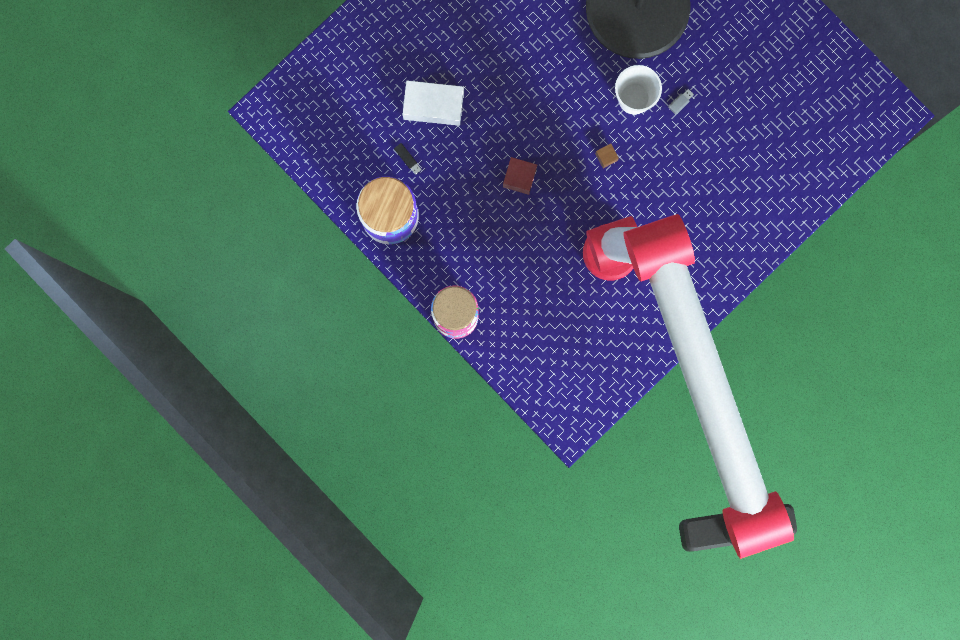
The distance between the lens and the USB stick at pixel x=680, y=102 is 286 cm.
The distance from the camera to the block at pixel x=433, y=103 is 283 cm.
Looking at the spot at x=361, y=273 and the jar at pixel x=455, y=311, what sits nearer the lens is the jar at pixel x=455, y=311.
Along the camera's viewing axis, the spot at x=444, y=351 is 356 cm out.
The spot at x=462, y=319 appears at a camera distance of 270 cm.
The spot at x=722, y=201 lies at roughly 286 cm from the camera.
